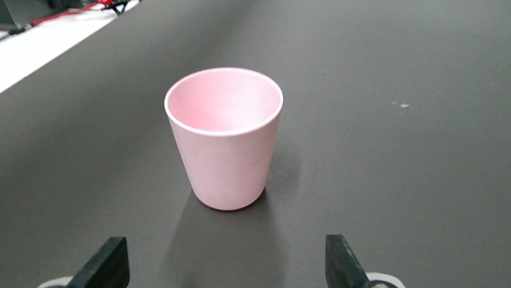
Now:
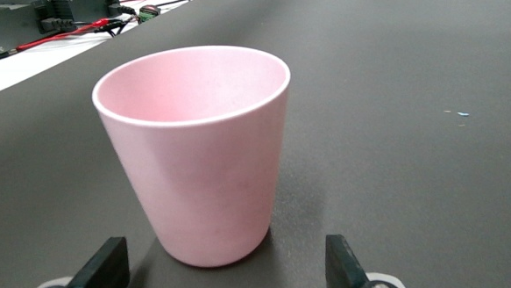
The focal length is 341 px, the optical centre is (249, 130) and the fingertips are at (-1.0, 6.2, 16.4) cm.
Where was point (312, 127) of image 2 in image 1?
[294, 113]
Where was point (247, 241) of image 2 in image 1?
[251, 197]
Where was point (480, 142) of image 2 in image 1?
[411, 130]
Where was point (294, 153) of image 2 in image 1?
[281, 134]
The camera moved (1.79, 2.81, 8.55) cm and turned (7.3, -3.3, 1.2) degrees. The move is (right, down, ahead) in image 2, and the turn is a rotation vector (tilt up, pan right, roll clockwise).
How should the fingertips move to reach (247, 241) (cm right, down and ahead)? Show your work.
In image 1: (251, 197)
Lens distortion: small
Without the rotation = (251, 197) rotated by (-7.3, 3.3, -1.2) degrees = (273, 243)
Disparity in x = 273 - 247 = 26 px
Pixels from centre = 273 - 249 = 24 px
Depth = (focal length * move right - pixels from centre * move ahead) / disparity = (341 * 1.79 - 24 * 8.55) / 26 = (610.39 - 205.2) / 26 = 405.19 / 26 = 15.6 cm
Right of the camera = (x - centre x) * depth / focal length = (247 - 249) * 15.6 / 341 = -0.1 cm
Down from the camera = (y - centre y) * depth / focal length = (241 - 130) * 15.6 / 341 = 5.1 cm
From the fingertips = (right, down, depth) - fingertips = (-0.1, 5.1, 15.6) - (-1.0, 6.2, 16.4) = (0.9, -1.1, -0.8) cm
Between the fingers? maybe
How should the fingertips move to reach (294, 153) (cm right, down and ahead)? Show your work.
In image 1: (281, 134)
Lens distortion: small
Without the rotation = (281, 134) rotated by (-7.3, 3.3, -1.2) degrees = (302, 177)
Disparity in y = 177 - 153 = 24 px
Pixels from centre = 177 - 130 = 47 px
Depth = (focal length * move down - pixels from centre * move ahead) / disparity = (341 * 2.81 - 47 * 8.55) / 24 = (958.21 - 401.85) / 24 = 556.36 / 24 = 23.2 cm
Right of the camera = (x - centre x) * depth / focal length = (294 - 249) * 23.2 / 341 = 3.1 cm
Down from the camera = (y - centre y) * depth / focal length = (153 - 130) * 23.2 / 341 = 1.6 cm
From the fingertips = (right, down, depth) - fingertips = (3.1, 1.6, 23.2) - (-1.0, 6.2, 16.4) = (4.1, -4.6, 6.8) cm
Between the fingers? no
